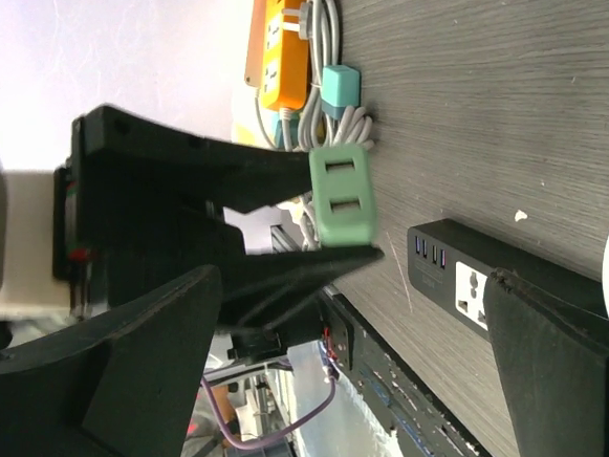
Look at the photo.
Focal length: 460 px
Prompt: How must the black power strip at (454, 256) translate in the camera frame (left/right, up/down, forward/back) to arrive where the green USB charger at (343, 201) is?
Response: left by 2.6 in, up by 1.2 in, back by 3.6 in

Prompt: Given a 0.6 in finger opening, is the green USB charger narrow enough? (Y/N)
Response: N

